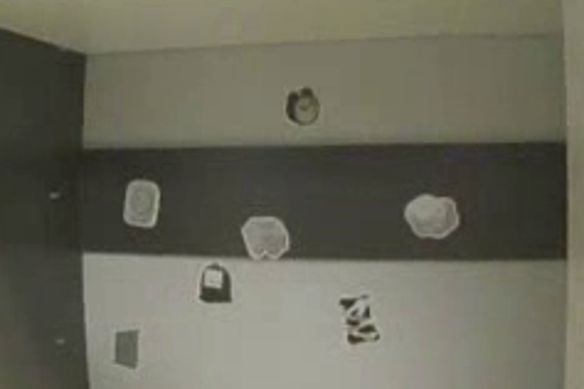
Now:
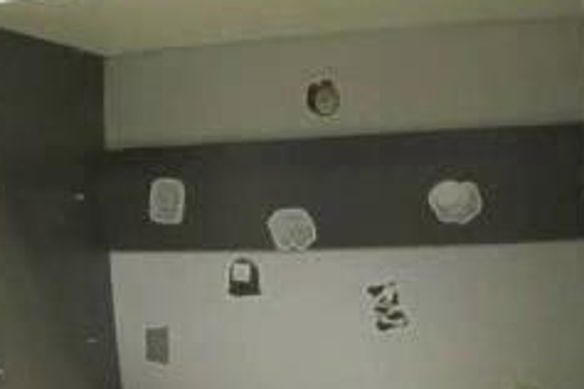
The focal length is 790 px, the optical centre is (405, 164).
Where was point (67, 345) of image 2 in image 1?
[35, 346]
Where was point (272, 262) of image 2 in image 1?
[244, 269]
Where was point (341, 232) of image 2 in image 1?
[315, 243]
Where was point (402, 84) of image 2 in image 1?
[384, 95]
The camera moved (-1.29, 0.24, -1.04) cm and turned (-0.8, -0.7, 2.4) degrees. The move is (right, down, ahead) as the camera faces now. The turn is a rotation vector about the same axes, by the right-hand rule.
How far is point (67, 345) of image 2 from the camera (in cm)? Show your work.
Match in image 1: (35, 346)
Lens distortion: too large to triangulate
Depth by eye ≈ 75.7 cm
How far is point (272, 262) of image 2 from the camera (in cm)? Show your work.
Match in image 1: (244, 269)
Lens distortion: too large to triangulate
Depth by eye ≈ 86.1 cm
